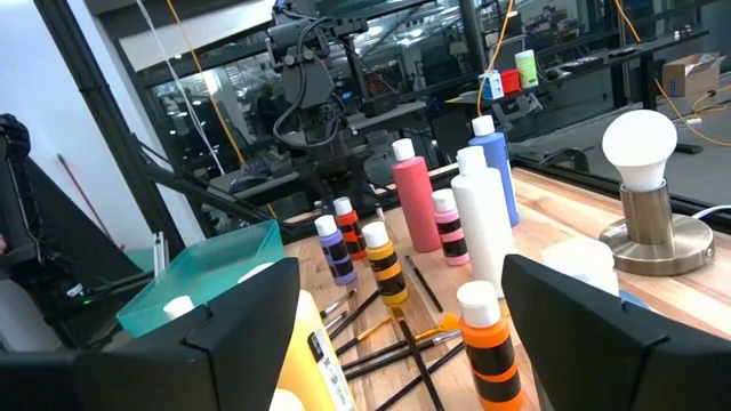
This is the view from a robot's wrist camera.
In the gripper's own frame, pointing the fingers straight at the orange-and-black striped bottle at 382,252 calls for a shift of 2 mm left and 140 mm down.
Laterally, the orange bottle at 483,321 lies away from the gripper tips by 63 mm right.
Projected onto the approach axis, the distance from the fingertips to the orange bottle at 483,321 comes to 109 mm.
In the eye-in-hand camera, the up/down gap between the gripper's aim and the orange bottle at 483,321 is 104 mm down.
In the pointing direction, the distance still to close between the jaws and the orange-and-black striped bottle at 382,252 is 277 mm.
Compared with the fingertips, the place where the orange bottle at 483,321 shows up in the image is lower.
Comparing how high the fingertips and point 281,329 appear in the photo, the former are higher.
